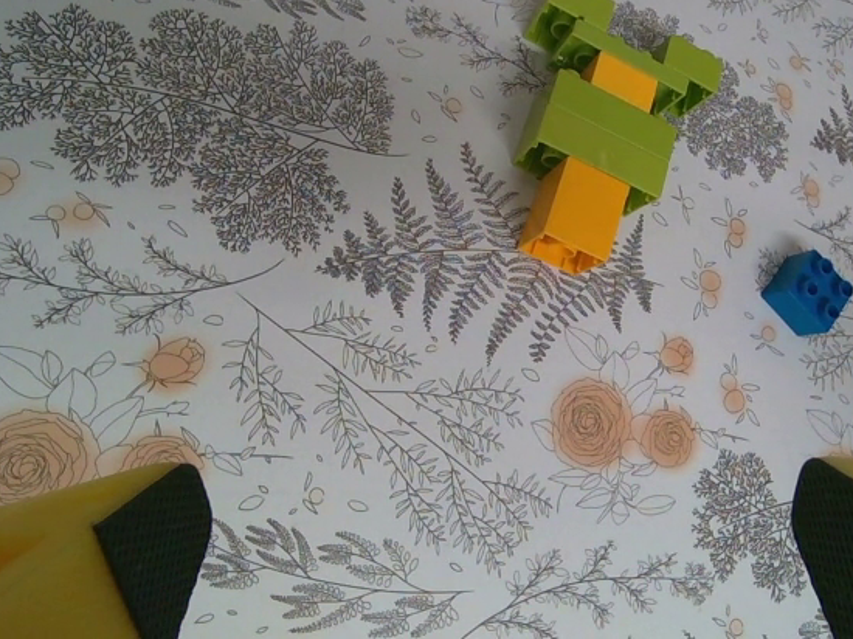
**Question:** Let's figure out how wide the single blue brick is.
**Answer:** Around 3.8 centimeters.

